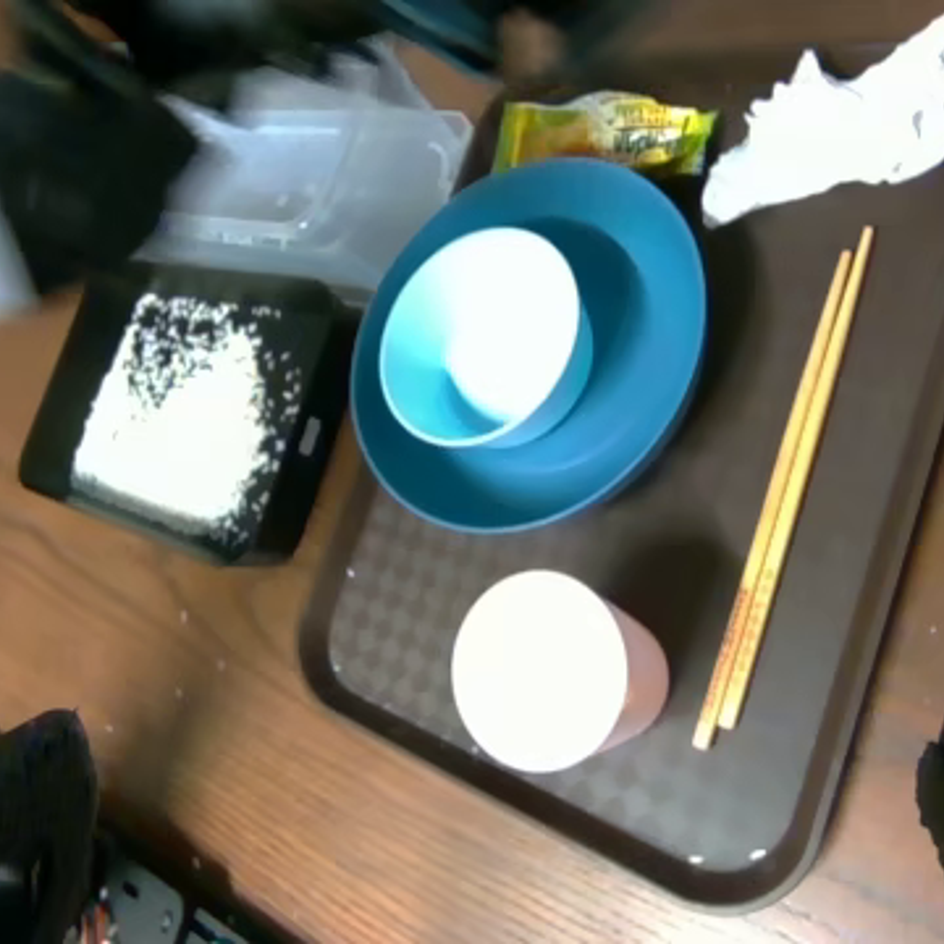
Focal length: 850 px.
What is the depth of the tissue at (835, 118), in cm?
42.5
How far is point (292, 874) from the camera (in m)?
0.473
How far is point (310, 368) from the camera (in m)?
0.511
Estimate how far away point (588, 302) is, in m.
0.466
